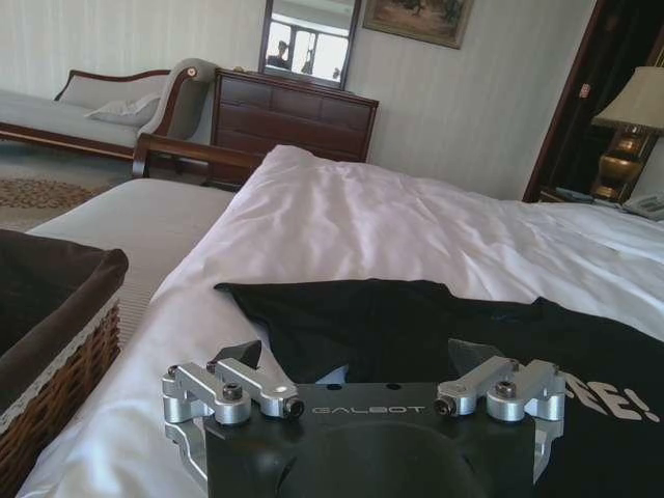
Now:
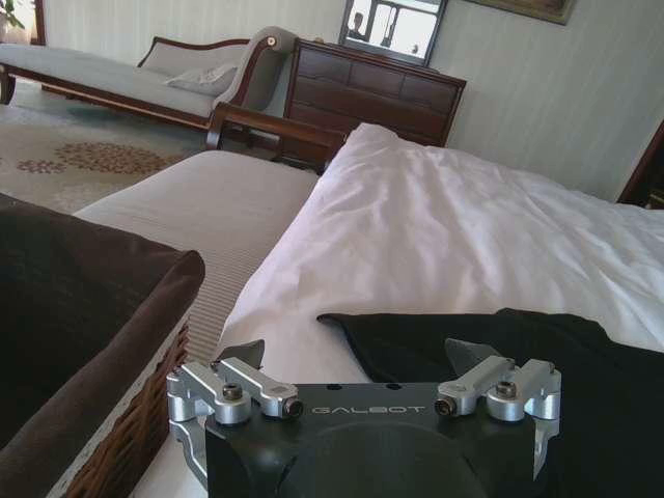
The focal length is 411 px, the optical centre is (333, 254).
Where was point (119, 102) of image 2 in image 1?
[37, 136]
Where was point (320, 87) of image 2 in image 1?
[243, 113]
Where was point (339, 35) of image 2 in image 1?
[259, 63]
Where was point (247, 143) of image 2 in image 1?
[176, 170]
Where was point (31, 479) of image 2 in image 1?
[16, 376]
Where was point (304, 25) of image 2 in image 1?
[224, 55]
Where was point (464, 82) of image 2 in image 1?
[376, 102]
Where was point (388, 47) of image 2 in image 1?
[308, 72]
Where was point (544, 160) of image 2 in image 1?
[456, 168]
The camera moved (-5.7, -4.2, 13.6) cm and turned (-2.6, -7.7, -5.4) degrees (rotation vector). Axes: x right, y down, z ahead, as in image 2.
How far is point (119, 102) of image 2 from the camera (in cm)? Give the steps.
Match in image 1: (37, 136)
Lens distortion: small
Corrected for the turn = (37, 136) rotated by (2.6, 7.7, 5.4) degrees = (122, 103)
Parallax in x = 122 - 119 = 3 px, too small to triangulate
Depth: about 268.4 cm
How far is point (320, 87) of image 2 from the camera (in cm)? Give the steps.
Match in image 1: (243, 113)
Lens distortion: small
Corrected for the turn = (243, 113) rotated by (2.6, 7.7, 5.4) degrees = (313, 89)
Parallax in x = 313 - 320 = -7 px, too small to triangulate
Depth: about 275.6 cm
